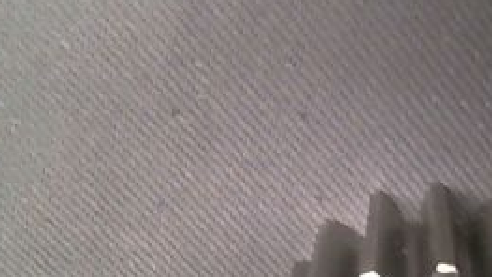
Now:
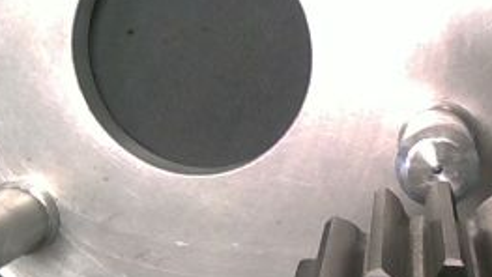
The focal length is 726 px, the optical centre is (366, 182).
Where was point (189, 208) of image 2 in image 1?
out of view
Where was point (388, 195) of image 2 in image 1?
moved
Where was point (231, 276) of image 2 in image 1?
out of view
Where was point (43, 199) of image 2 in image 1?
out of view
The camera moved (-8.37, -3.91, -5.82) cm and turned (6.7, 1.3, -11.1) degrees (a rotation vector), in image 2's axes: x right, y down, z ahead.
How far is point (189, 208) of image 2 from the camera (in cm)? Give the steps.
Same point in image 1: out of view, so can't triangulate
Estimated depth ≈ 15.0 cm
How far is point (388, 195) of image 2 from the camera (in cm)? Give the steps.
Same point in image 1: it moved, so can't triangulate
Estimated depth ≈ 10.1 cm
